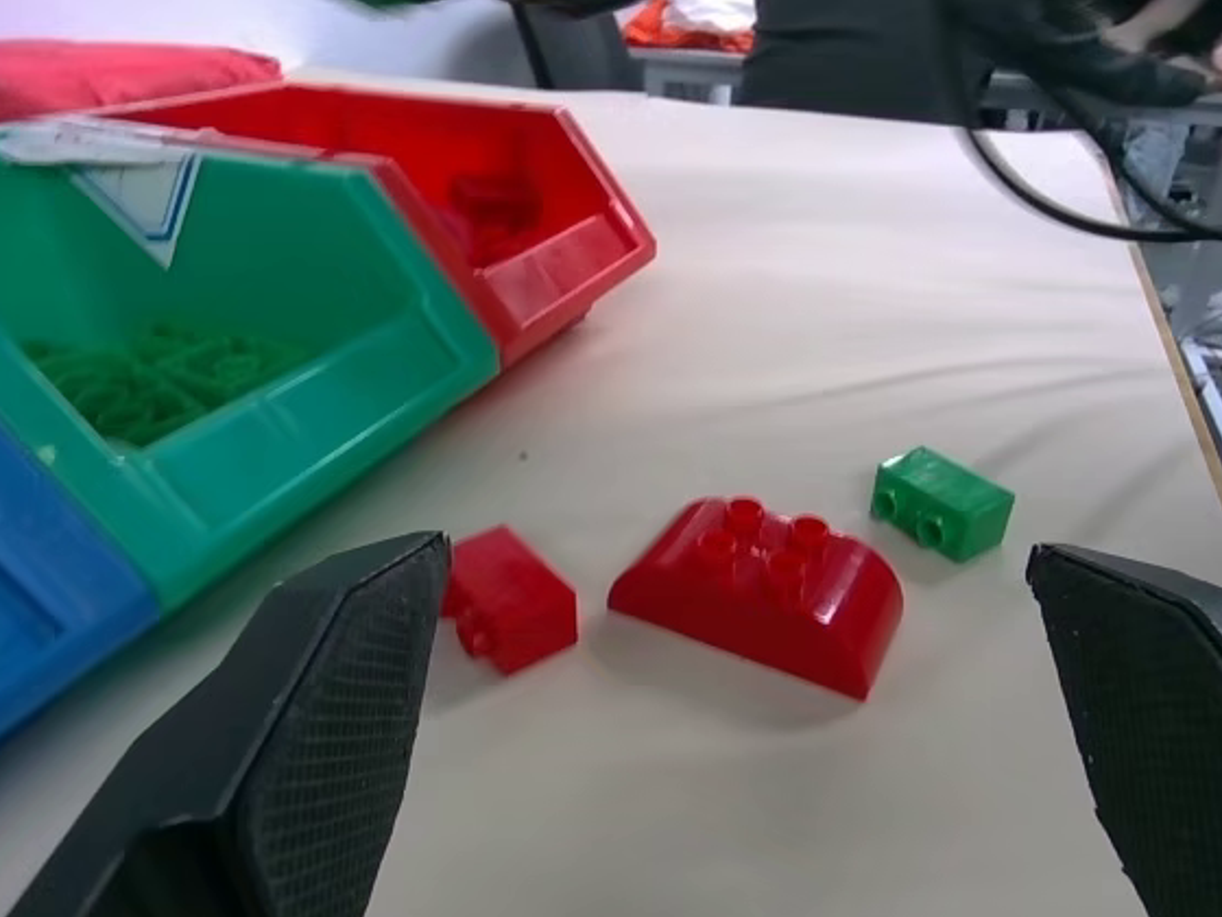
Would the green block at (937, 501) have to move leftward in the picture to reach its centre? yes
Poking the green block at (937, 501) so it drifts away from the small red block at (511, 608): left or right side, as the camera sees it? left
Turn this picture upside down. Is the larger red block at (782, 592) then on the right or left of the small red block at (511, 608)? left
